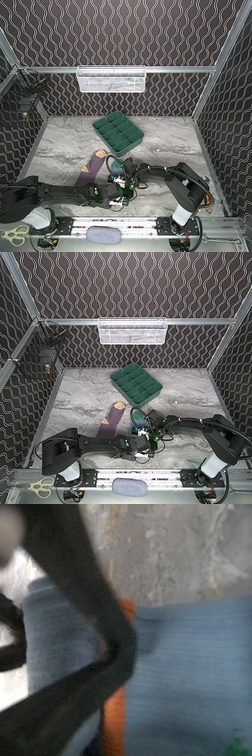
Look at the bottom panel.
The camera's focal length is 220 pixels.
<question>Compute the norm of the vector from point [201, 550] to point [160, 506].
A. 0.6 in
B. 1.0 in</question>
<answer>B</answer>
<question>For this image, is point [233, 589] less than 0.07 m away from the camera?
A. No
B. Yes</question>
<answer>A</answer>
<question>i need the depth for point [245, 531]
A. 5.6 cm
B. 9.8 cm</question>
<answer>B</answer>
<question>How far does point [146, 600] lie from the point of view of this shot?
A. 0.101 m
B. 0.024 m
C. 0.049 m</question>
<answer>A</answer>
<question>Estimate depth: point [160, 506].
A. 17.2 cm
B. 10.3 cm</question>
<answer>B</answer>
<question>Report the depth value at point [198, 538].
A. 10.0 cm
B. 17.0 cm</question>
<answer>A</answer>
